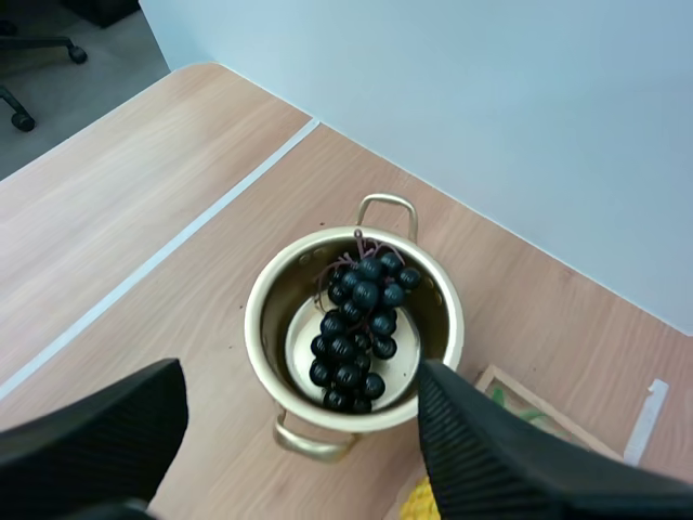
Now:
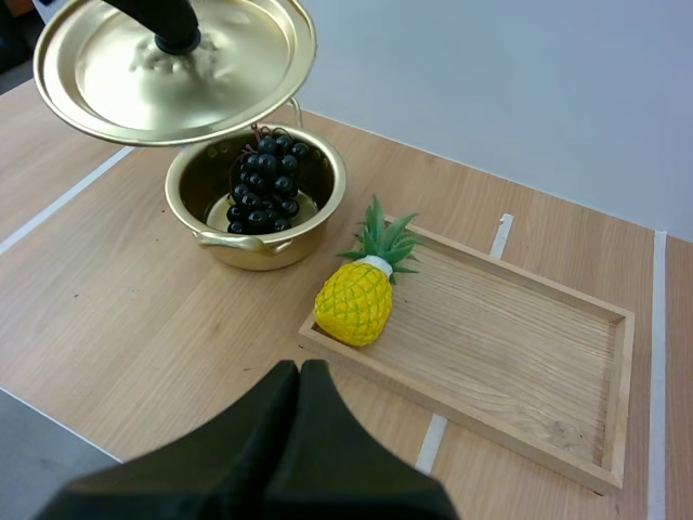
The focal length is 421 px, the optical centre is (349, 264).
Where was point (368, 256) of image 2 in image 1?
hidden
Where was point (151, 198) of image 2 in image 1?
[229, 286]
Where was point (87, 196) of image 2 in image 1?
[164, 272]
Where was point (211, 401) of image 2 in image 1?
out of view
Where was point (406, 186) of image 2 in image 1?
[530, 315]
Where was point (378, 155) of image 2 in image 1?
[500, 260]
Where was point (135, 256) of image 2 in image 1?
[205, 366]
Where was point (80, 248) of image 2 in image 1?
[150, 345]
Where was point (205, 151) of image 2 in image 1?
[297, 259]
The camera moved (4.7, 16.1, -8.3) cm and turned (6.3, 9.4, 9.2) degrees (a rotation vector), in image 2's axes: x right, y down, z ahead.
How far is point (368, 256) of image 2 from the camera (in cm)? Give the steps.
Same point in image 1: hidden, so can't triangulate
Depth ≈ 36.0 cm
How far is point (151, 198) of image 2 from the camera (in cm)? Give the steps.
Same point in image 1: (229, 286)
Lens distortion: small
Without the rotation = (229, 286) rotated by (-6.3, -9.4, -9.2) degrees = (157, 362)
Disparity in y = 362 − 198 = 164 px
Pixels from centre = 362 − 264 = 98 px
Depth = (focal length × move down − pixels from centre × move ahead) / disparity = (421 × 16.1 − 98 × (-8.3)) / 164 = (6778.1 − (-813.4)) / 164 = 7591.5 / 164 = 46.3 cm
